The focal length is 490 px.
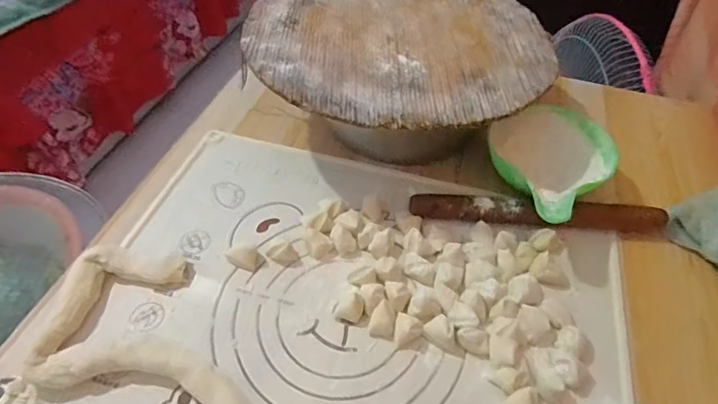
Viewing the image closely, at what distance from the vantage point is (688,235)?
1.736 ft

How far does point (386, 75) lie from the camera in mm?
510

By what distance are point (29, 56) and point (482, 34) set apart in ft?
2.892

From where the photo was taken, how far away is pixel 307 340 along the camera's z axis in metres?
0.451

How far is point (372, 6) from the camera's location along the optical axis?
609mm

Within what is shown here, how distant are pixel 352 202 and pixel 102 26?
882mm

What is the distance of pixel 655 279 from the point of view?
0.507 m

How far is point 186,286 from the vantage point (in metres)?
0.488

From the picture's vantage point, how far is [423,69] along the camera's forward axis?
51.8 centimetres

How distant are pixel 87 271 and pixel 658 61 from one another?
0.960 meters

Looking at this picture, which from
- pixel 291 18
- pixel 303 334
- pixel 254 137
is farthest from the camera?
pixel 254 137

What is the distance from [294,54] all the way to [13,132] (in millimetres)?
765

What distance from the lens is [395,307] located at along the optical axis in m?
0.468

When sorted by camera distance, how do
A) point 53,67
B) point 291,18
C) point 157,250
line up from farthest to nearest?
point 53,67, point 291,18, point 157,250

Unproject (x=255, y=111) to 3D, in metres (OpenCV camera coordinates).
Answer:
(-0.140, -0.124, 0.672)

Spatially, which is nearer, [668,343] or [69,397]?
[69,397]

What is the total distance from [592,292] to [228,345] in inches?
14.20

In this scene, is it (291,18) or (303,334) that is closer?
(303,334)

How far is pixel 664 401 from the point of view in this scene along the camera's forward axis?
42.9 cm

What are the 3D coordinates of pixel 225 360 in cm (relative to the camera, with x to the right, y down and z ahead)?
(-11.3, 13.5, 43.3)

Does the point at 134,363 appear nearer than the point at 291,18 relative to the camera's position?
Yes

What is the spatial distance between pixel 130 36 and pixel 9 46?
1.048 feet

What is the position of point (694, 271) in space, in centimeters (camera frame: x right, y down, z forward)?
(36.0, 7.4, 51.2)
